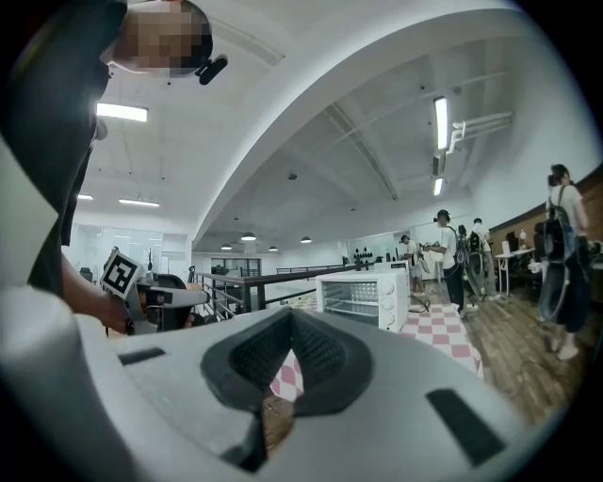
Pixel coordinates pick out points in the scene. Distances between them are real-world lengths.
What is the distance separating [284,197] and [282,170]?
4.858 ft

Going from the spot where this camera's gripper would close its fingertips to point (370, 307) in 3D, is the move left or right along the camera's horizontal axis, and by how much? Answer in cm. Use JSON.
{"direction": "right", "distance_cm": 46.2}

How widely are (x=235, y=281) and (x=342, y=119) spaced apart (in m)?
2.959

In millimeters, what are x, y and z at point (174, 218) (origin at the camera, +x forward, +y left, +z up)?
(4401, 4515, 804)

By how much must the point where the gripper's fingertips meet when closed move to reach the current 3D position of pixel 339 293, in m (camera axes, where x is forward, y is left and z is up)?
(0.749, -0.294, -0.287)

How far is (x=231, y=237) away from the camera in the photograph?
6962 mm

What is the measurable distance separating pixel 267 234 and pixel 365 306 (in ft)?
22.341

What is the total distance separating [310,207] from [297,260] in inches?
98.84

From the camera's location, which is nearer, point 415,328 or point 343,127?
point 415,328

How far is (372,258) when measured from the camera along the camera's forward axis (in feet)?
18.393

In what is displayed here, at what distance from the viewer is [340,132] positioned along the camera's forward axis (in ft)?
7.691

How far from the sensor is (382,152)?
269.0 centimetres

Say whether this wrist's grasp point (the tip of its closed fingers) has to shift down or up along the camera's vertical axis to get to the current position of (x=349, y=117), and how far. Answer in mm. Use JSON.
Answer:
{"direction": "up", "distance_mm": 2178}

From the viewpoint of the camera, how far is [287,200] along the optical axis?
204.81 inches

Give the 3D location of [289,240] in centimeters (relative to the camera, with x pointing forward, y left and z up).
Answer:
(711.3, 25.4, -1.9)

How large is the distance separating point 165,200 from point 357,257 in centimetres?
807.9

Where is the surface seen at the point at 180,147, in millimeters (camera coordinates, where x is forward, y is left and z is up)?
(2276, 2502, 2039)

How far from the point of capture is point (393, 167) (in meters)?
3.179

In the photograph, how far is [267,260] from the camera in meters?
7.084

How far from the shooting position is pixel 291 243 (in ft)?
23.076

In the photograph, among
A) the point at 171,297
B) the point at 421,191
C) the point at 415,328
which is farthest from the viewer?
the point at 421,191

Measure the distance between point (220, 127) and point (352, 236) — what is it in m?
5.713

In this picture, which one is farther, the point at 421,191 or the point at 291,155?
the point at 421,191

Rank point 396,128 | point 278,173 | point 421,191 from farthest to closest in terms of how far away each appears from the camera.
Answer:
point 421,191
point 278,173
point 396,128

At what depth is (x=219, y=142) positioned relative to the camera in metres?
2.408

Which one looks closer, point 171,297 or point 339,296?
point 171,297

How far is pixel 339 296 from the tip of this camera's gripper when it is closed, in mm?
860
